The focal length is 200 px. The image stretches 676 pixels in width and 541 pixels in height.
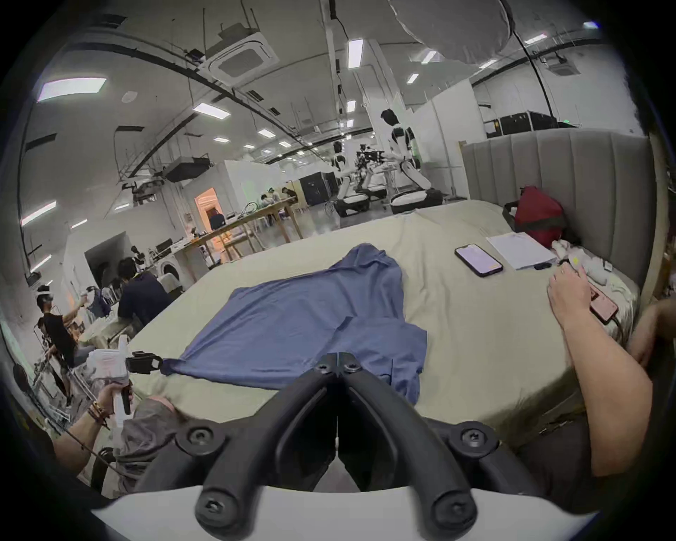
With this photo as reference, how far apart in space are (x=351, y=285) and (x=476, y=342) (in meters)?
0.345

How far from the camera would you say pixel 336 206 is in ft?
12.772

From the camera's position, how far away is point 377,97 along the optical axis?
14.117 ft

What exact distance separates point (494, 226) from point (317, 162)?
835.3cm

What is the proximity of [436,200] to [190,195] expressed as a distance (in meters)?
8.549

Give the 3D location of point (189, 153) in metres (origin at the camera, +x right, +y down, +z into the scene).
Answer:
(-6.023, -4.775, 5.675)

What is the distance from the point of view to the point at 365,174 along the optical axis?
4699 mm

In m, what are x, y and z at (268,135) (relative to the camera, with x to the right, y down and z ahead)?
(-2.659, -5.184, 6.243)

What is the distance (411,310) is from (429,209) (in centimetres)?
89.7

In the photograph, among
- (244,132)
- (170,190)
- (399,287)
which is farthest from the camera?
(244,132)

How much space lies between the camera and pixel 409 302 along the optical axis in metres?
0.415

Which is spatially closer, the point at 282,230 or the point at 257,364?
the point at 257,364

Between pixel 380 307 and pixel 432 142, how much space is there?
12.436ft

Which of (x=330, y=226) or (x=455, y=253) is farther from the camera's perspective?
(x=330, y=226)

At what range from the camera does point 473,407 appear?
17.8 centimetres

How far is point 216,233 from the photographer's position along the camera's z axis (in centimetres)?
205.7

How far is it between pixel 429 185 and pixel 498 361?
8.696 ft

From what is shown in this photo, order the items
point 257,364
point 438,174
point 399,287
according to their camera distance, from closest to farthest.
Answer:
1. point 257,364
2. point 399,287
3. point 438,174

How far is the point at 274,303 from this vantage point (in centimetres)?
57.9

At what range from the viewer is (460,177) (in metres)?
2.542

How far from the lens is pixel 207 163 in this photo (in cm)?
570.2

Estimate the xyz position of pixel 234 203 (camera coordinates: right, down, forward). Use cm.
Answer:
(-380.4, -249.1, 645.2)
